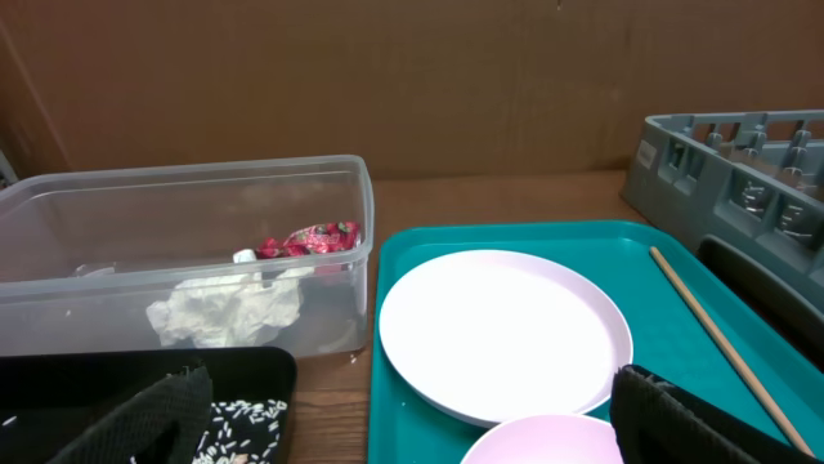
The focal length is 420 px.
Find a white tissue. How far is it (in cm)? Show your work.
Location: (222, 311)
Opposite edges: (150, 320), (300, 304)
Span in pixels = √((300 − 150)² + (320 − 304)²) = 151 px
Actual span ≈ 9.7 cm
Distance from the camera = focal length × actual span / span in pixels = 420 × 9.7 / 151 = 27.0 cm
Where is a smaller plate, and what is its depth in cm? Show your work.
Location: (507, 340)
Opposite edges: (387, 352), (622, 317)
Span in pixels = √((622 − 387)² + (352 − 317)²) = 238 px
Actual span ≈ 18.2 cm
Distance from the camera = focal length × actual span / span in pixels = 420 × 18.2 / 238 = 32.1 cm
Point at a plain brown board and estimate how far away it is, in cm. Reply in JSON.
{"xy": [447, 88], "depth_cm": 55.7}
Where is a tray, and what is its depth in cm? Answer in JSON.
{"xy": [416, 436], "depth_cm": 26.4}
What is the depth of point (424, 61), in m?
0.538
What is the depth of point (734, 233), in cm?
38.0
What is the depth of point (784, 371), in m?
0.295
